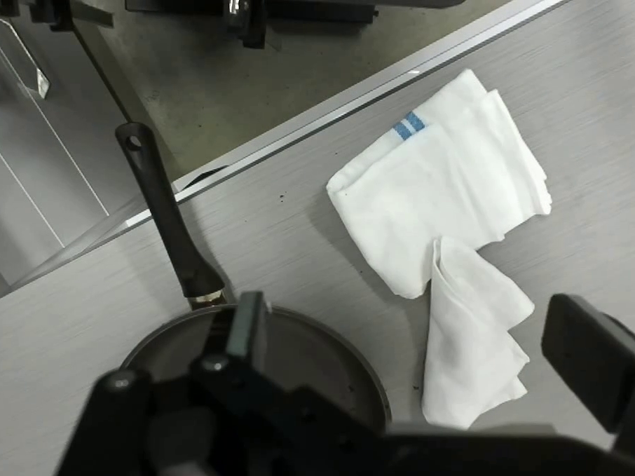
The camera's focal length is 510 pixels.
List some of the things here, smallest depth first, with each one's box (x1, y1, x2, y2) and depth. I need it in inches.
white cloth napkin: [327, 71, 552, 299]; 20.3 in
white folded towel: [422, 238, 534, 428]; 21.8 in
black frying pan: [116, 123, 390, 431]; 23.6 in

